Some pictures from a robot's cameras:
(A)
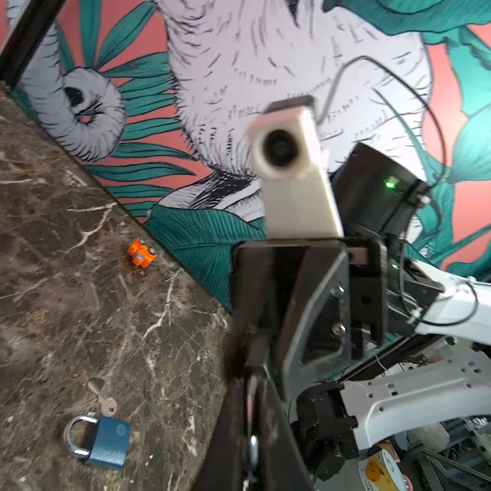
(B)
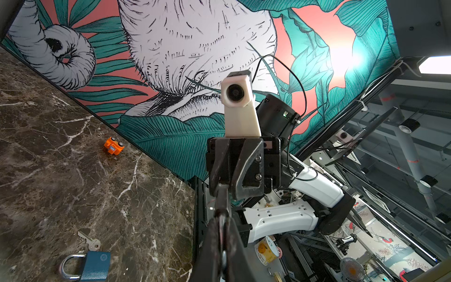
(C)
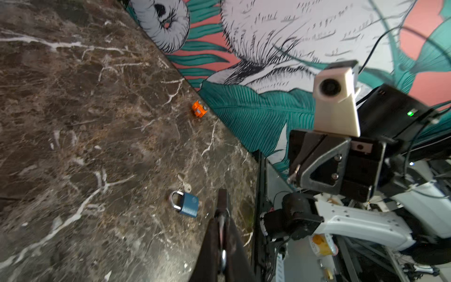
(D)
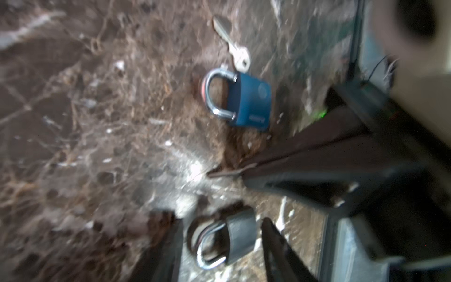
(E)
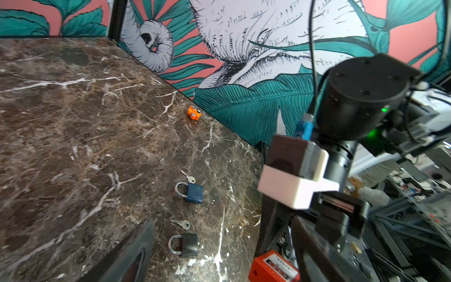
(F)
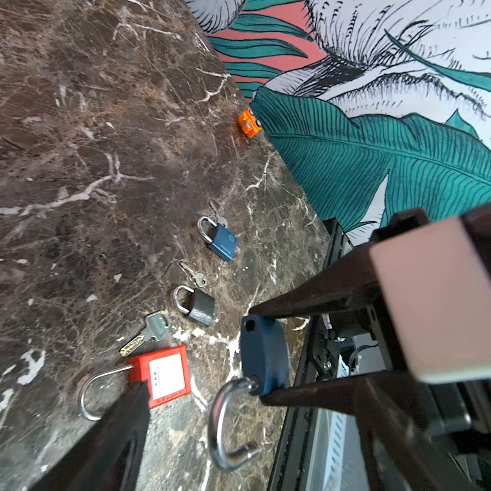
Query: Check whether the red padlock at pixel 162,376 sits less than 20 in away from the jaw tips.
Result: Yep
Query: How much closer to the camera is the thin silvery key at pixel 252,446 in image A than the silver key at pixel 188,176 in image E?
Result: 12.0 in
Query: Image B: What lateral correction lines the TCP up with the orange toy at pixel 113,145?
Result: 11.1 in to the left
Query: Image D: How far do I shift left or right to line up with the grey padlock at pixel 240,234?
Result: 0.6 in to the right
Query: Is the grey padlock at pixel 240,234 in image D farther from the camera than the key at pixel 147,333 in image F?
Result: Nope
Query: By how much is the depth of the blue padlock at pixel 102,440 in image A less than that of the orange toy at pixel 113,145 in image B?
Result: 6.3 in
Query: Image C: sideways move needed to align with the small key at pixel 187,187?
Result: 2.6 in to the left
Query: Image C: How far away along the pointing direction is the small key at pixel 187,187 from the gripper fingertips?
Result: Around 7.6 in
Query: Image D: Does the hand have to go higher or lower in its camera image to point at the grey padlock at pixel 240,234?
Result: Down
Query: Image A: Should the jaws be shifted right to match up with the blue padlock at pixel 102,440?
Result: Nope
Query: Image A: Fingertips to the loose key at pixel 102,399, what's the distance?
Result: Around 11.1 in
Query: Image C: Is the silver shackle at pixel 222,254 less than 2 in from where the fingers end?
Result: Yep
